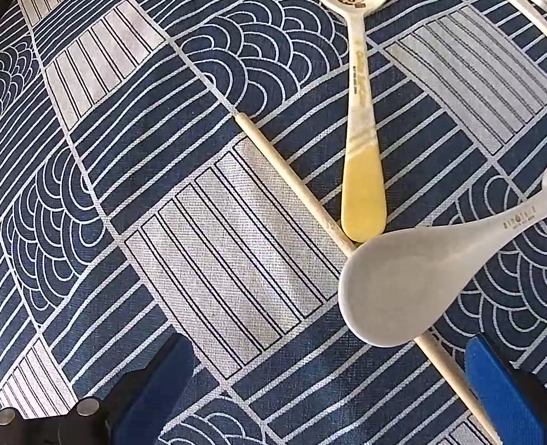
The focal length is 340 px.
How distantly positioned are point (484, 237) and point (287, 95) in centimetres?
10.2

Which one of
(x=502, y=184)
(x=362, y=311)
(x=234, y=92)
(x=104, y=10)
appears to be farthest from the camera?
(x=104, y=10)

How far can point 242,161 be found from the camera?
0.138 meters

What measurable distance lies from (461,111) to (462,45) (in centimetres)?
4.3

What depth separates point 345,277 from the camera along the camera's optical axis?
3.70 inches

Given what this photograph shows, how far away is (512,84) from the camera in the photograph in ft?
0.421

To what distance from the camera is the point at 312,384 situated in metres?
0.118

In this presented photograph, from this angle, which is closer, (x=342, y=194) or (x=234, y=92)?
(x=342, y=194)

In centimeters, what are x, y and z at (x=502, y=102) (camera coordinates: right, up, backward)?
(10.7, 6.1, -12.7)

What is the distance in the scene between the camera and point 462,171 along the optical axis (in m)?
0.124

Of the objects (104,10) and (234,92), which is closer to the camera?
(234,92)

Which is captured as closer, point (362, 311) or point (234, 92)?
point (362, 311)

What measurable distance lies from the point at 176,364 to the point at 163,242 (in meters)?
0.057

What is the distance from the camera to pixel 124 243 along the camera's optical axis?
5.49 inches

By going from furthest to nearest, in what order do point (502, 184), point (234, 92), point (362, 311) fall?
point (234, 92), point (502, 184), point (362, 311)

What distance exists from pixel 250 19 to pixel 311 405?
0.182 m

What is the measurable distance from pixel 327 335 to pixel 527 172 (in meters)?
0.115

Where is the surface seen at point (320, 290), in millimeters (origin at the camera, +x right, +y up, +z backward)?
(17, -25, -124)

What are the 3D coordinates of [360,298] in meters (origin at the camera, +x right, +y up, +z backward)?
(0.025, -0.022, -0.093)

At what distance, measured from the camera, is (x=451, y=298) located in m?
0.104

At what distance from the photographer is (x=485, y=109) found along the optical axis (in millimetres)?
128

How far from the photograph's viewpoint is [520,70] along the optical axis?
0.423 feet

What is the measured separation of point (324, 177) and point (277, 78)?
52mm
